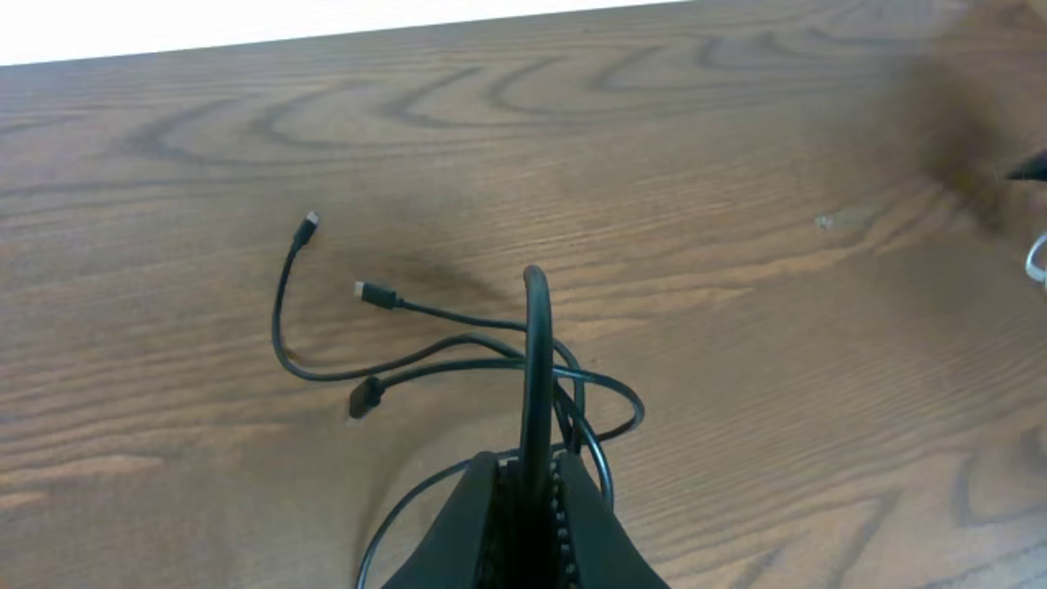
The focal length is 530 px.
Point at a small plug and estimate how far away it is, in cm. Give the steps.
Location: (365, 398)
Endpoints: (347, 412), (381, 384)
Size in the image = sqrt((381 - 347)^2 + (412 - 384)^2) = 44 px
Actual size: about 2.8 cm
Distance = focal length * actual size / size in the image = 530 * 2.8 / 44 = 33.7 cm
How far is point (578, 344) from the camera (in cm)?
40.1
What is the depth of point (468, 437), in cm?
35.9
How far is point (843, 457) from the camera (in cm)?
39.9
